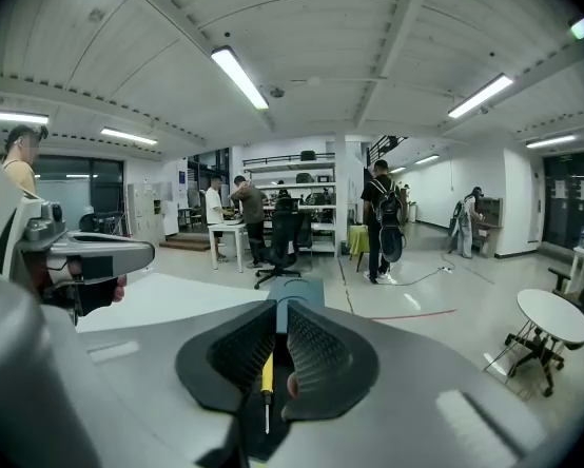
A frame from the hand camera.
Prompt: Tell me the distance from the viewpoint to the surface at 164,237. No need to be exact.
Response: I'd estimate 4.0 m.

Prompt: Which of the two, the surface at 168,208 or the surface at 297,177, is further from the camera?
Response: That would be the surface at 168,208.

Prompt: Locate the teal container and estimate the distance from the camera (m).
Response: 295,291, 0.4 m

